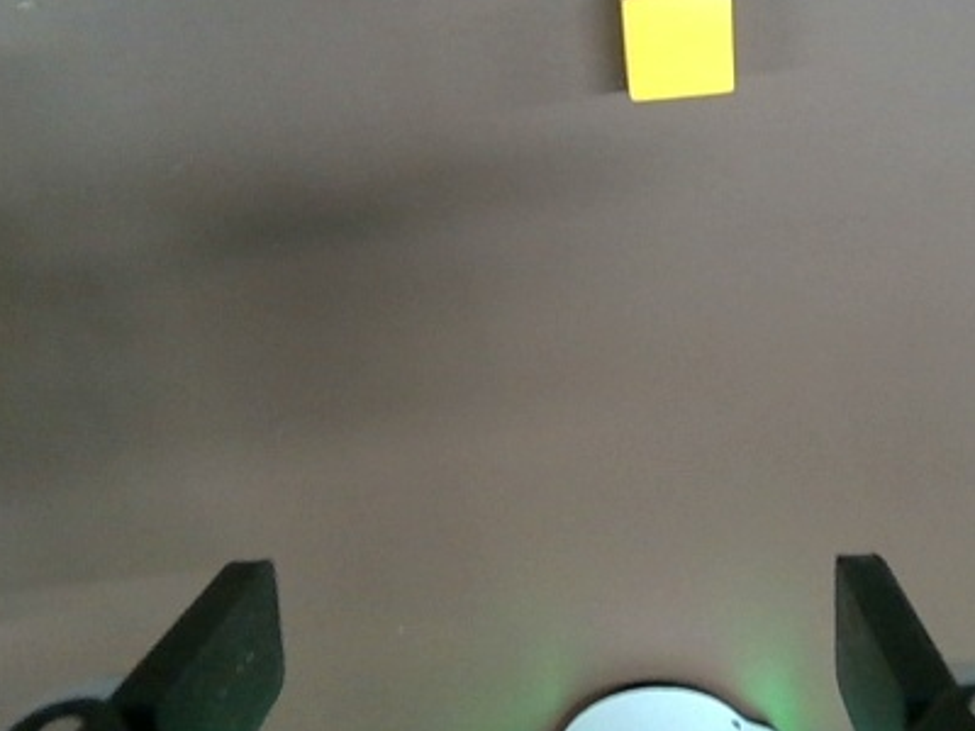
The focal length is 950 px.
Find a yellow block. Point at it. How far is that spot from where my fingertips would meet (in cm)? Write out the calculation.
Where the fingertips would meet: at (558, 573), depth ≈ 16.4 cm
Yellow block: at (676, 18), depth ≈ 43.8 cm
Ahead = object depth - fingertip depth = 43.8 - 16.4 = 27.4 cm
Right of the fingertips ≈ 3.7 cm
Down from the fingertips ≈ -15.8 cm
Distance = √(ahead² + right² + down²) = √(27.4² + 3.7² + (-15.8)²) = 31.8 cm
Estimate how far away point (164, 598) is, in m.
0.638
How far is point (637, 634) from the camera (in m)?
0.664
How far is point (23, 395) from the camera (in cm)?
56.8
